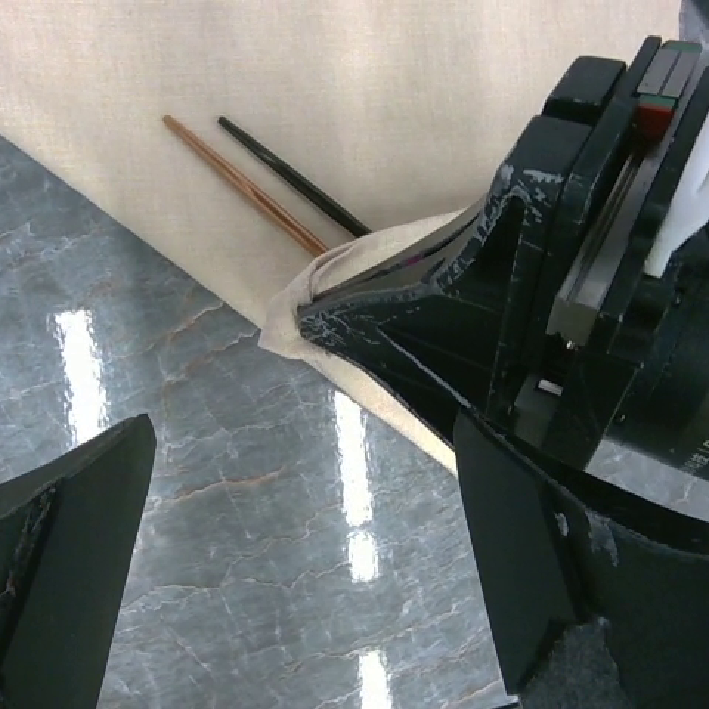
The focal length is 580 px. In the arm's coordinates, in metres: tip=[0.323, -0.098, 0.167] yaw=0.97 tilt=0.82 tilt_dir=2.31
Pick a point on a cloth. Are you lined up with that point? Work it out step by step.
Cloth: pixel (398, 102)
Where the gripper would land if it went straight down: (236, 367)
Error right in the picture: about 0.085 m
Error up in the picture: about 0.137 m
Picture right, in the arm's axes = (cos(yaw), sin(yaw)) = (cos(0.97), sin(0.97)) = (0.565, 0.825)
Picture up, in the arm's axes = (-sin(yaw), cos(yaw)) = (-0.825, 0.565)
Move = error right * picture right + error up * picture up = 0.085 * (0.565, 0.825) + 0.137 * (-0.825, 0.565) = (-0.065, 0.148) m
Target = tip + move = (0.323, -0.098) + (-0.065, 0.148) = (0.258, 0.050) m
Distance to move = sqrt((-0.065)^2 + 0.148^2) = 0.162 m
Lined up (within 0.02 m)? 0.162 >= 0.02, so no
